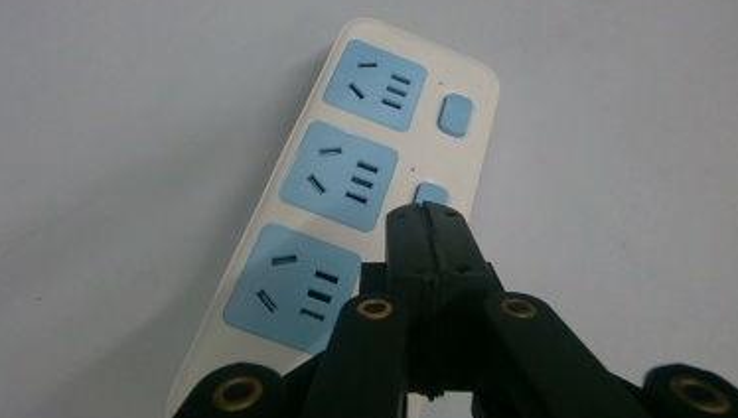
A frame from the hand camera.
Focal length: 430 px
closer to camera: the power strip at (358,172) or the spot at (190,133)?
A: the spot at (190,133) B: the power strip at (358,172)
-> B
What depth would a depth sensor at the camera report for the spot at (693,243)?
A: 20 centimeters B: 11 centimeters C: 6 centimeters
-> A
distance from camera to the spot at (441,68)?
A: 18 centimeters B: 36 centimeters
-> A
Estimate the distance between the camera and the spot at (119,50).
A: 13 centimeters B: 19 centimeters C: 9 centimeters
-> B
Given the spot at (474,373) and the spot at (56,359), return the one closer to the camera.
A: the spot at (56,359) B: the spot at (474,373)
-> B
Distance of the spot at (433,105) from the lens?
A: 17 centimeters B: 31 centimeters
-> A
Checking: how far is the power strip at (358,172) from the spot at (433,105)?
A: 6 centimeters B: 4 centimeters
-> B
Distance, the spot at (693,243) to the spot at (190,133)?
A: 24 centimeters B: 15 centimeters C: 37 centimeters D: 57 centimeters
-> A
